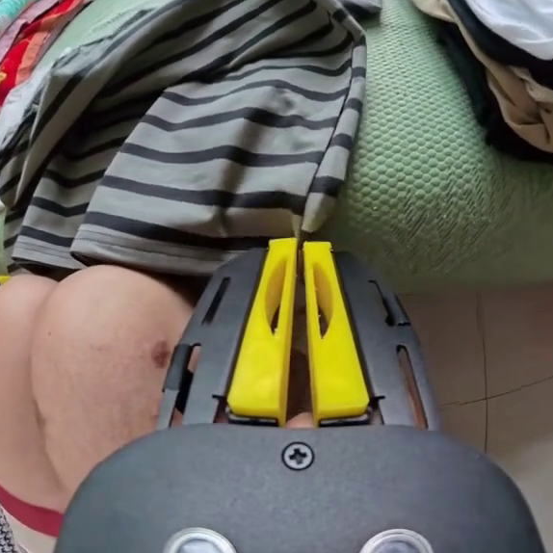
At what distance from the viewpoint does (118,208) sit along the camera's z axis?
19.9cm

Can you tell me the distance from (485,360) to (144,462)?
2.601 feet

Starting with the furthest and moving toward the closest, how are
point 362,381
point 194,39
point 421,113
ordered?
1. point 194,39
2. point 421,113
3. point 362,381

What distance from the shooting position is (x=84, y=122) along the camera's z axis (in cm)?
25.9

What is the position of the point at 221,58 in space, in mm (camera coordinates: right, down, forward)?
(-66, -228, 226)

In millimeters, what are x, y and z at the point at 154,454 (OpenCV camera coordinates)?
(-27, 39, 49)

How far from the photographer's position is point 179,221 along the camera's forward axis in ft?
0.62

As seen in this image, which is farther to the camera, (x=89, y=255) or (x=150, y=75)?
(x=150, y=75)

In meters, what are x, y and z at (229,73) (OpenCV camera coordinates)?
(-0.055, -0.210, 0.233)

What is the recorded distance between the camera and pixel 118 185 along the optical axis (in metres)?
0.21

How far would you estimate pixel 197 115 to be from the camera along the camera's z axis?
0.712 ft

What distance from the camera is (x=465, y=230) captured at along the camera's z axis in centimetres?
18.2

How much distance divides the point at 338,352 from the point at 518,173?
227mm

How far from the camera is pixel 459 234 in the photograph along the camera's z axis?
0.19 m

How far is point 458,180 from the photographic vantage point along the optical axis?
0.559ft

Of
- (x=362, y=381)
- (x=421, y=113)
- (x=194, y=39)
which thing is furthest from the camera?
(x=194, y=39)

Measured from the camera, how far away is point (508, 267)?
7.52 inches

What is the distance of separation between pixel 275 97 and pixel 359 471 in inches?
9.47

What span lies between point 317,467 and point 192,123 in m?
0.26

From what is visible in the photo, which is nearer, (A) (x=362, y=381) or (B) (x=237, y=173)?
(A) (x=362, y=381)

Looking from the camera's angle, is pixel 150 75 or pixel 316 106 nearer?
pixel 316 106

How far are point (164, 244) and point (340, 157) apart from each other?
143 millimetres

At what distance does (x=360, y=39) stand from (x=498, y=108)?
146 millimetres
